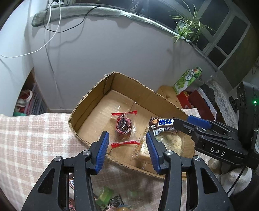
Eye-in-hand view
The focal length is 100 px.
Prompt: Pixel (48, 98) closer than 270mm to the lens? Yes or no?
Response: No

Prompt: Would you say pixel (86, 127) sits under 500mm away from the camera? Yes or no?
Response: Yes

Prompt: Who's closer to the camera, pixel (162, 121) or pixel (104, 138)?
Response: Pixel (104, 138)

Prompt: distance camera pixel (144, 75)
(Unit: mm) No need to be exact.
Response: Approx. 685mm

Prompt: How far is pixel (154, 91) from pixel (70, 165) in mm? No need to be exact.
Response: Approx. 893mm

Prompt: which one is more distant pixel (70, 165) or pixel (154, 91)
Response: Pixel (154, 91)

